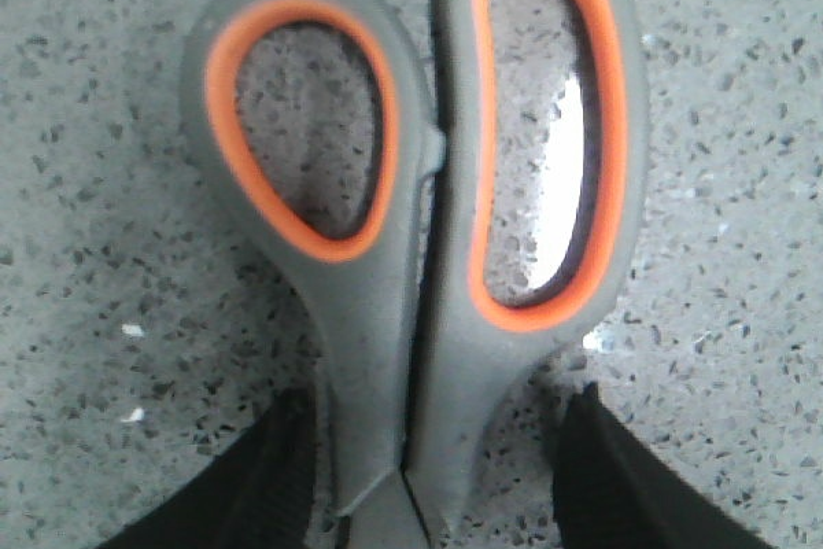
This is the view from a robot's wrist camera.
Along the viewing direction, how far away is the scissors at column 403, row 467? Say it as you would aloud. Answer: five inches
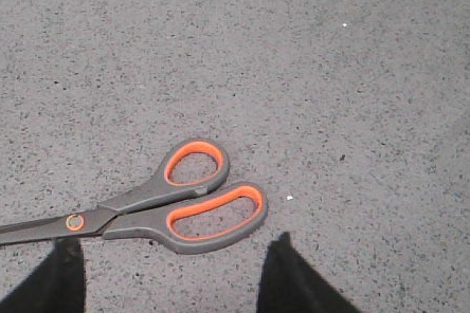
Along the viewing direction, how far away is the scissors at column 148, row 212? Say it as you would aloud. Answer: thirteen inches
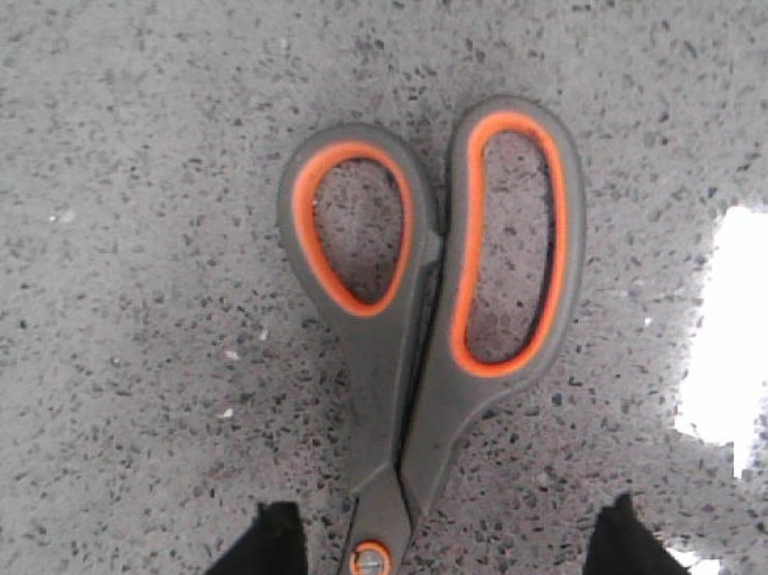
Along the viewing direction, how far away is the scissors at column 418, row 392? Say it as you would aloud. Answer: eight inches
